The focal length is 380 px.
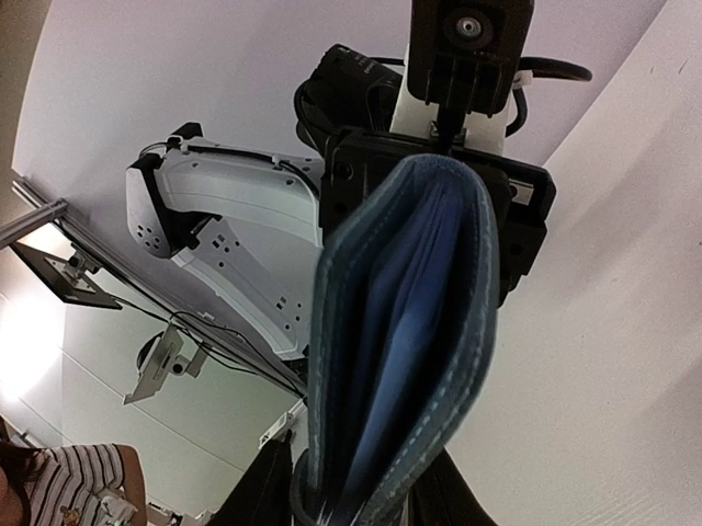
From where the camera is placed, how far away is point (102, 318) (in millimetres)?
1327

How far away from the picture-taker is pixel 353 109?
212mm

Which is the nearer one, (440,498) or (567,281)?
(440,498)

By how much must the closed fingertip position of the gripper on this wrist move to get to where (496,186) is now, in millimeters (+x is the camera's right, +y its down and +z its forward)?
(57, -81, 36)

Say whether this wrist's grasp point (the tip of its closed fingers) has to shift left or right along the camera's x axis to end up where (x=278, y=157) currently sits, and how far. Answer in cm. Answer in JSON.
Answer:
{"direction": "left", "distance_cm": 5.3}

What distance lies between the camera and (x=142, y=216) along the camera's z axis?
33.3 centimetres

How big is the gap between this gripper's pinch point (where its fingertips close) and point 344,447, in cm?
4.2

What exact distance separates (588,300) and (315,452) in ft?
1.048

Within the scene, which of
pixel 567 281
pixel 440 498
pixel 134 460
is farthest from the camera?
pixel 134 460

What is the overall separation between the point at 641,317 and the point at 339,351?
283 millimetres

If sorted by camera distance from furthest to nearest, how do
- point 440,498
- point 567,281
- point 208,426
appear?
1. point 208,426
2. point 567,281
3. point 440,498

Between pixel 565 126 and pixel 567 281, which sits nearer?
pixel 567 281

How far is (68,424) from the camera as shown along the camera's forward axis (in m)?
1.830

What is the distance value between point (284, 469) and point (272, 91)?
1.859 feet

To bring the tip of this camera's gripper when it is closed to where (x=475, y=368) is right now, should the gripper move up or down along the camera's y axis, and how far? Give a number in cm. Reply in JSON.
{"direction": "up", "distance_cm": 3.8}

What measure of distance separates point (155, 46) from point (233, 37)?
15.2cm

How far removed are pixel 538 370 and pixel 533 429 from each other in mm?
57

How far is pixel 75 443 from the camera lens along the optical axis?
6.301 ft

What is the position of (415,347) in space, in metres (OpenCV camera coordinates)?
(0.009, 0.011, 0.048)

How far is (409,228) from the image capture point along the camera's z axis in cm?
6.5

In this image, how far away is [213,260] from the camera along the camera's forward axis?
39.6 centimetres

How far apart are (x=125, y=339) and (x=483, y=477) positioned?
4.860 ft

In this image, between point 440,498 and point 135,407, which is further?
point 135,407

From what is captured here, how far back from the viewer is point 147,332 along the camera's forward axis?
1.302m

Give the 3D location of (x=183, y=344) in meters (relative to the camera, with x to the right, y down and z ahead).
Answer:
(-0.372, 0.189, 0.814)

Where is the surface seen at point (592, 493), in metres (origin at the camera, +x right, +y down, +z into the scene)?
(0.160, 0.148, 0.174)

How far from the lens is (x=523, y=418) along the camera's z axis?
0.279 m
